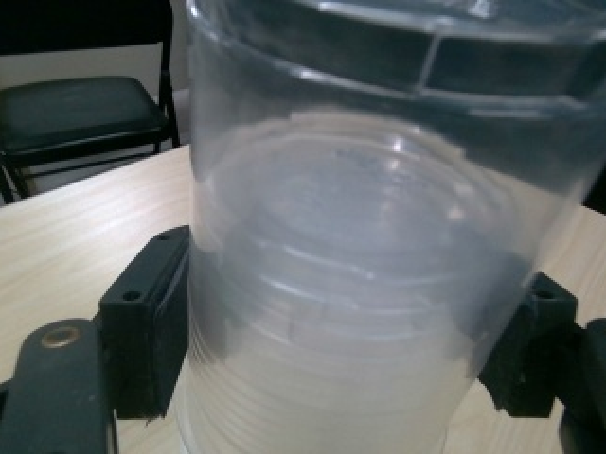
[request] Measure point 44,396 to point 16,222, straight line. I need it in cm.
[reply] ~32.8 cm
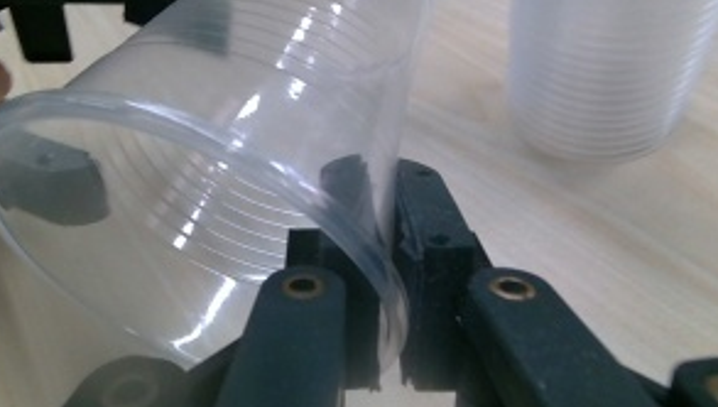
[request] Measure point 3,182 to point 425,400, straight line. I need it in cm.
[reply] ~13.8 cm
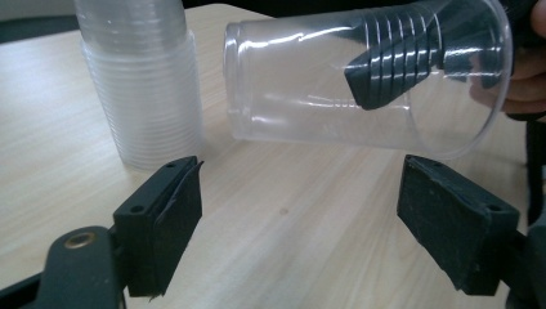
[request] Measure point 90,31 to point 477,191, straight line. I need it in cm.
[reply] ~19.8 cm
